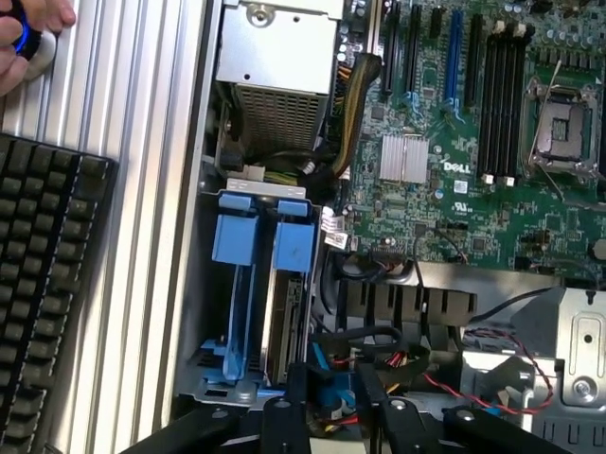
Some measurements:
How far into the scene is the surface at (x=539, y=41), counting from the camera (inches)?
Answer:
14.3 inches, roughly.
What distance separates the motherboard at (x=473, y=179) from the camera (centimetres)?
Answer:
Estimated at 35.3 centimetres.
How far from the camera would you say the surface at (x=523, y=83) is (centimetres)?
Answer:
Somewhere near 35.7 centimetres.
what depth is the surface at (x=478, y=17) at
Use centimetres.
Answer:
The depth is 35.1 centimetres.
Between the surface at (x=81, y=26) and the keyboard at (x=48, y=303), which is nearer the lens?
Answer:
The keyboard at (x=48, y=303), by the look of it.
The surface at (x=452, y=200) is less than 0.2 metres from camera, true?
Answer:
no
